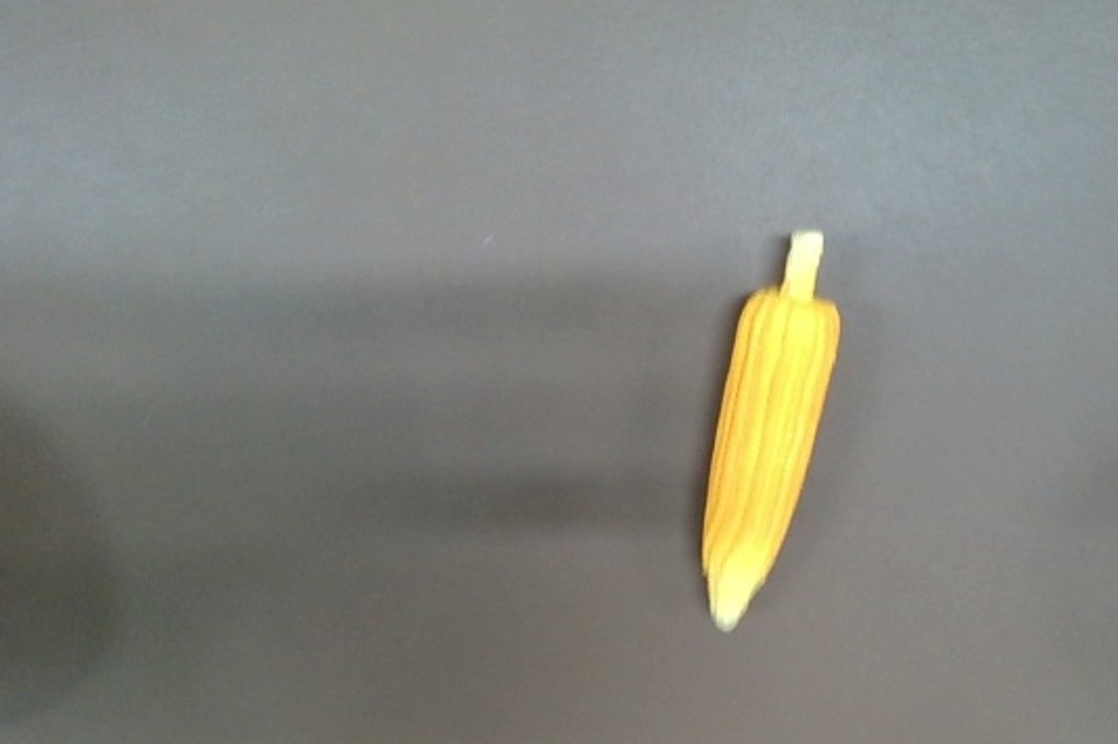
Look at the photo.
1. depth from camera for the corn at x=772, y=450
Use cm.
About 39.1 centimeters.
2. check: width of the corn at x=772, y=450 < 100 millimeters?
yes
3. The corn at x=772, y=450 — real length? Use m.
I'd guess 0.212 meters.
